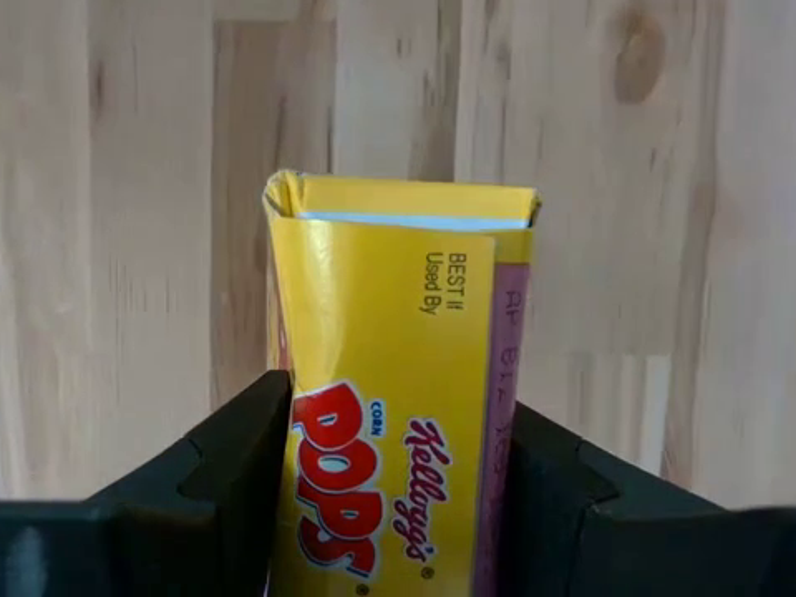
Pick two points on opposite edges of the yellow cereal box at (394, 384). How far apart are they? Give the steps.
Physical span ≈ 2.7 cm
Opposite edges: (296, 384), (514, 384)
Apparent span = 514 - 296 = 218 px
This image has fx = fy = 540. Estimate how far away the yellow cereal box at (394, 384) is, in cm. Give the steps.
Distance from the camera = focal length × physical span / apparent span = 540 × 2.7 / 218 = 6.7 cm
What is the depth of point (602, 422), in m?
0.21
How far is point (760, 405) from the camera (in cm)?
20.8
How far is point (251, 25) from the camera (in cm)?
18.9
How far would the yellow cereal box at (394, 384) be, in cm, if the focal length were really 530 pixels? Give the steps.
Distance from the camera = focal length × physical span / apparent span = 530 × 2.7 / 218 = 6.6 cm
